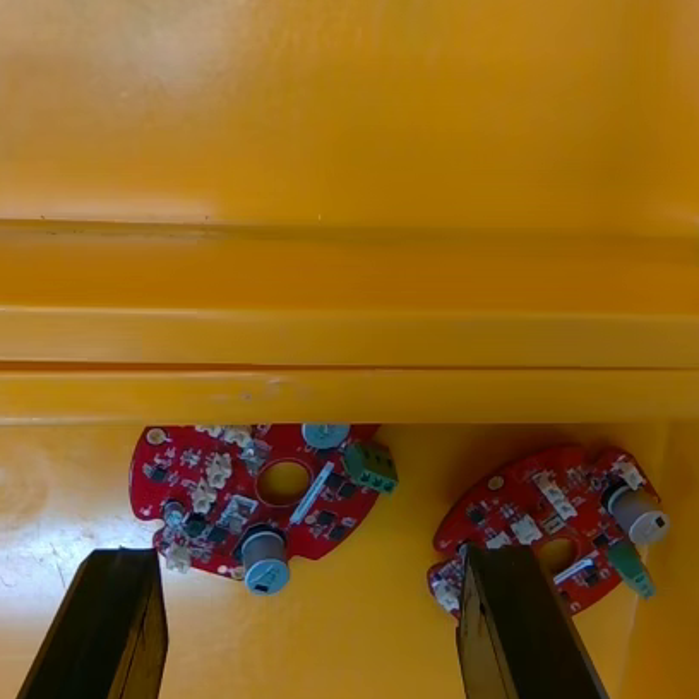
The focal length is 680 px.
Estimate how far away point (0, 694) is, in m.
0.266
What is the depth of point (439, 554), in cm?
26.4
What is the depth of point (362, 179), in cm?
22.2
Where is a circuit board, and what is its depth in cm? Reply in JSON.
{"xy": [204, 494], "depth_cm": 23.3}
